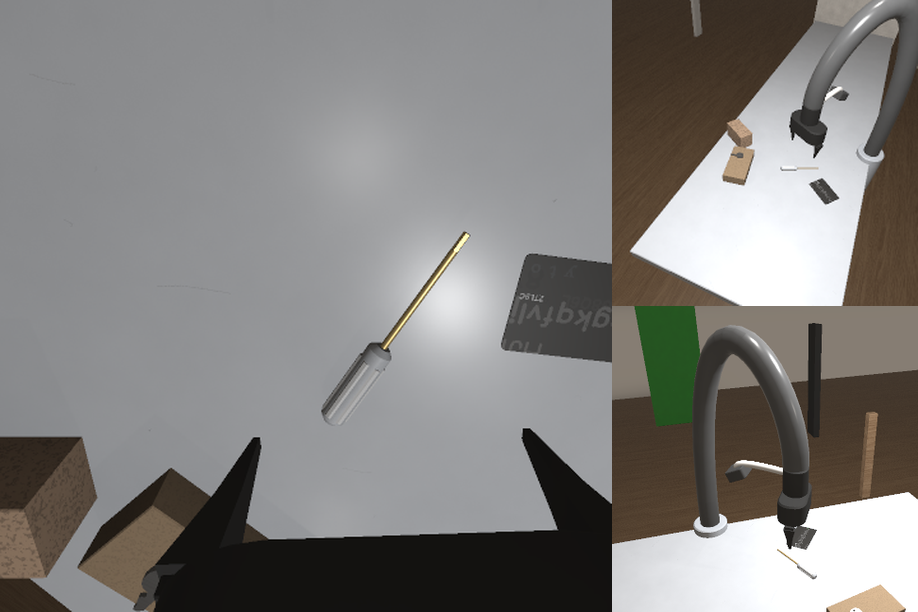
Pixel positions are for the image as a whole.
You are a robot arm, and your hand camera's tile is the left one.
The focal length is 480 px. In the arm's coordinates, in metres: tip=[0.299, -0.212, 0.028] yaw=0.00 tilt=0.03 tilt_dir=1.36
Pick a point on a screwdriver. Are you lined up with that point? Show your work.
Screwdriver: at (376, 356)
Where the gripper would land: (377, 327)
Offset right in the image ≈ -0.001 m
Offset up in the image ≈ -0.010 m
Image right, in the arm's axes = (cos(yaw), sin(yaw)) = (cos(0.00), sin(0.00)) = (1.000, 0.000)
Image up, in the arm's axes = (-sin(yaw), cos(yaw)) = (0.000, 1.000)
Move = offset right × image right + offset up × image up = -0.001 × (1.000, 0.000) + (-0.010) × (0.000, 1.000) = (-0.001, -0.010) m
Target = tip + move = (0.299, -0.212) + (-0.001, -0.010) = (0.298, -0.222) m
Distance to move = √((-0.001)² + (-0.010)²) = 0.010 m
Lined up (within 0.02 m)? 0.010 < 0.02, so yes
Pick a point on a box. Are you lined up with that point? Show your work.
Box: at (16, 504)
Where the gripper would land: (377, 327)
Offset right in the image ≈ -0.174 m
Offset up in the image ≈ -0.062 m
Image right, in the arm's axes = (cos(yaw), sin(yaw)) = (cos(0.00), sin(0.00)) = (1.000, 0.000)
Image up, in the arm's axes = (-sin(yaw), cos(yaw)) = (0.000, 1.000)
Move = offset right × image right + offset up × image up = -0.174 × (1.000, 0.000) + (-0.062) × (0.000, 1.000) = (-0.174, -0.062) m
Target = tip + move = (0.299, -0.212) + (-0.174, -0.062) = (0.125, -0.274) m
Distance to move = √((-0.174)² + (-0.062)²) = 0.185 m
Lined up (within 0.02 m)? 0.185 ≥ 0.02, so no
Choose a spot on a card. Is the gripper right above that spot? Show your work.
Card: at (592, 310)
Where the gripper would land: (377, 327)
Offset right in the image ≈ 0.111 m
Offset up in the image ≈ 0.006 m
Image right, in the arm's axes = (cos(yaw), sin(yaw)) = (cos(0.00), sin(0.00)) = (1.000, 0.000)
Image up, in the arm's axes = (-sin(yaw), cos(yaw)) = (0.000, 1.000)
Move = offset right × image right + offset up × image up = 0.111 × (1.000, 0.000) + 0.006 × (0.000, 1.000) = (0.111, 0.006) m
Target = tip + move = (0.299, -0.212) + (0.111, 0.006) = (0.410, -0.206) m
Distance to move = √(0.111² + 0.006²) = 0.111 m
Lined up (within 0.02 m)? 0.111 ≥ 0.02, so no
